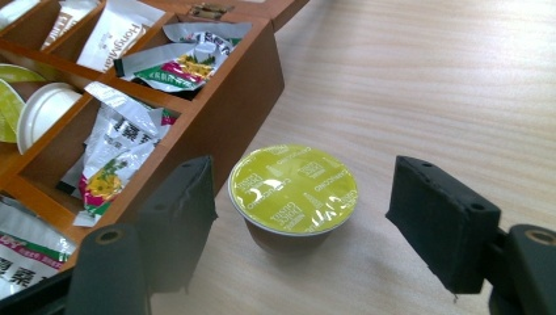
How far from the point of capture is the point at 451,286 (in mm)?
70

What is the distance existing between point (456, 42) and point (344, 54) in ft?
0.24

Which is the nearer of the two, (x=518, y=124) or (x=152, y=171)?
(x=152, y=171)

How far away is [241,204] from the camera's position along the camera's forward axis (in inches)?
3.50

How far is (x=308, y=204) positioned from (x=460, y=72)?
0.487 ft

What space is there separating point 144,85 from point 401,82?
150mm

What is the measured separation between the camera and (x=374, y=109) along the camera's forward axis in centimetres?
17.1

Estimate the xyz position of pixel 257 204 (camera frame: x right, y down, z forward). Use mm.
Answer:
(-6, 15, 89)

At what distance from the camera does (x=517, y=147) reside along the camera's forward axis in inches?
5.66

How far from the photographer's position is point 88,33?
0.19 meters

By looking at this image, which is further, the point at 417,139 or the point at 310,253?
the point at 417,139

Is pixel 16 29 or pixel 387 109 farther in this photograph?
pixel 16 29

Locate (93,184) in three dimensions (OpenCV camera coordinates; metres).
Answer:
(-0.079, 0.012, 0.123)

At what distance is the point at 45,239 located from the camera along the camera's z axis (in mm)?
129

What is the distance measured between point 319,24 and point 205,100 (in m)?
0.14

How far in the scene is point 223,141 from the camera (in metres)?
0.15

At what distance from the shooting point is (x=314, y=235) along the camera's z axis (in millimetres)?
84
